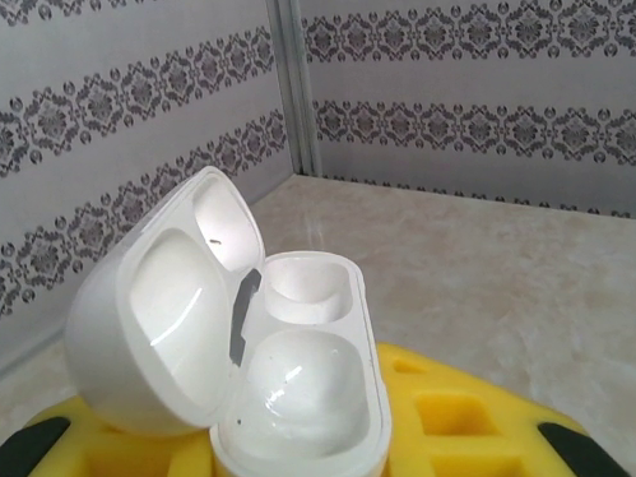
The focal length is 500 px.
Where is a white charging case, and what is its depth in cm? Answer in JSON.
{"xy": [195, 333], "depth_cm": 6.5}
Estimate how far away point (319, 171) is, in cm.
88.2
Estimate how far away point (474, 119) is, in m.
0.69
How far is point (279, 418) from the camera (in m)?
0.06
